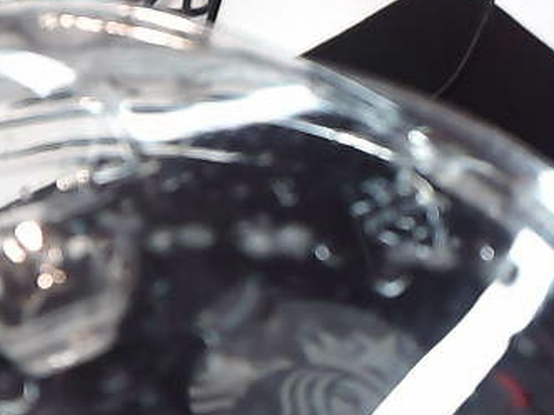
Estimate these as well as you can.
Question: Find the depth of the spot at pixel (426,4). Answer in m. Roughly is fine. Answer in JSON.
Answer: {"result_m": 0.32}

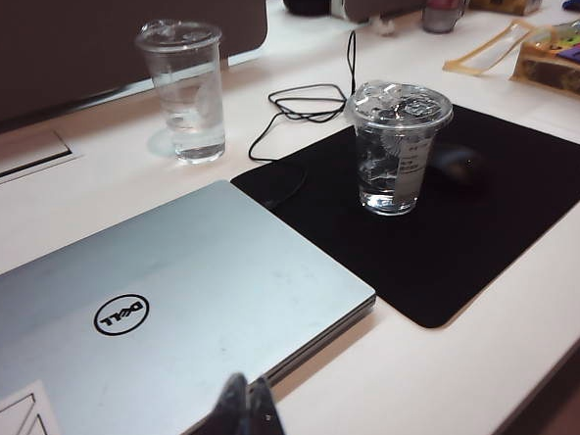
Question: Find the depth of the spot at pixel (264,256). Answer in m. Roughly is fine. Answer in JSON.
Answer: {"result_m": 0.38}

